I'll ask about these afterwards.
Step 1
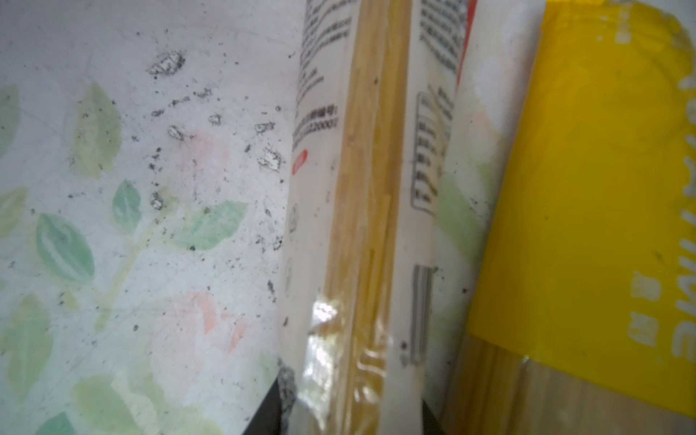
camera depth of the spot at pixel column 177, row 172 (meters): 0.12
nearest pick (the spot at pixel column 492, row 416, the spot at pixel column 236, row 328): spot at pixel column 492, row 416
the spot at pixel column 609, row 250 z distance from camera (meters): 0.09
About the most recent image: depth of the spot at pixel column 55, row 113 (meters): 0.12
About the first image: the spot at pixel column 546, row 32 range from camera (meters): 0.11
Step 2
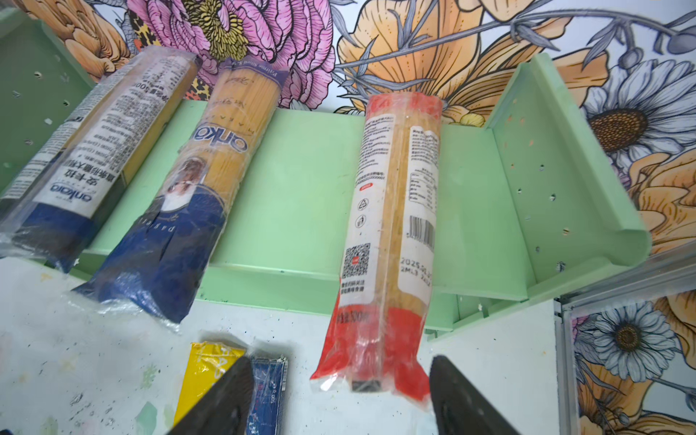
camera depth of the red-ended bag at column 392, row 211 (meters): 0.18
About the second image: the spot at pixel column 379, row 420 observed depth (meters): 0.39
